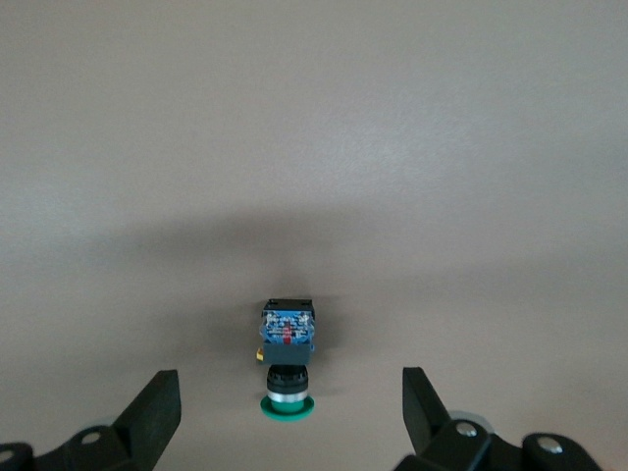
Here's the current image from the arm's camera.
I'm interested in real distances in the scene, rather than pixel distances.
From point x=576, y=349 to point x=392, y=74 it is 24.3 cm.
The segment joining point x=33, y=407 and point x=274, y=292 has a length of 21.1 cm.
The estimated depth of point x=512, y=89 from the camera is 25.8 cm.
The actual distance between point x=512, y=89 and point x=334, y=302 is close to 19.4 cm.
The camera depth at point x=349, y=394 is 28.8 cm.
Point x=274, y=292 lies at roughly 27.9 cm from the camera.
